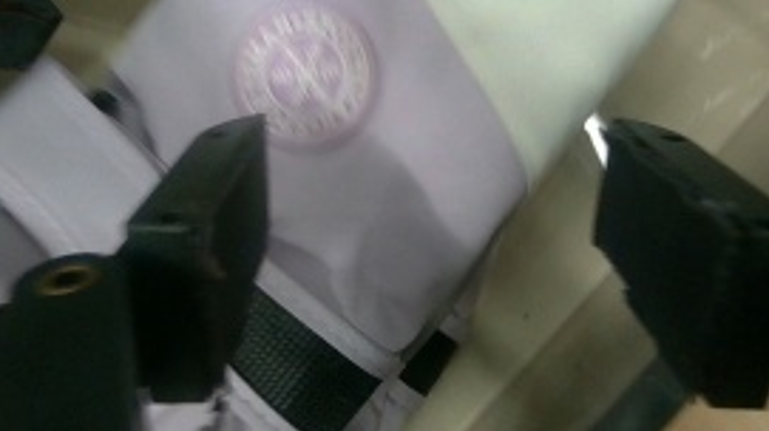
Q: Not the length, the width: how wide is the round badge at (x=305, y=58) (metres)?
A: 0.028
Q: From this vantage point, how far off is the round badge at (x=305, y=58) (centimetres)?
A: 12.4
